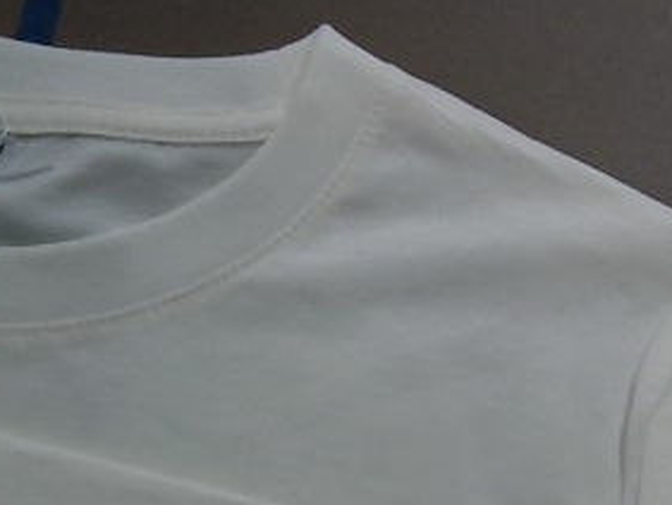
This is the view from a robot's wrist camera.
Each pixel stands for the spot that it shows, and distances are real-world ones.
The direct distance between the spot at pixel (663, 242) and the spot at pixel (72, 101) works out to 16.4 centimeters.
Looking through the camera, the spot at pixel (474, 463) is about 27.2 centimeters away.
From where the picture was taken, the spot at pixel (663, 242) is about 29.0 centimeters away.
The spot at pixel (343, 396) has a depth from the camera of 28.0 centimeters.
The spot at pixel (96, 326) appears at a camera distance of 29.0 centimeters.
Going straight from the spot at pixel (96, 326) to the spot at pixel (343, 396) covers 6.5 centimeters.
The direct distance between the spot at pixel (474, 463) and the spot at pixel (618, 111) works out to 10.8 centimeters.
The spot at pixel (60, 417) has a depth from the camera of 28.2 centimeters.
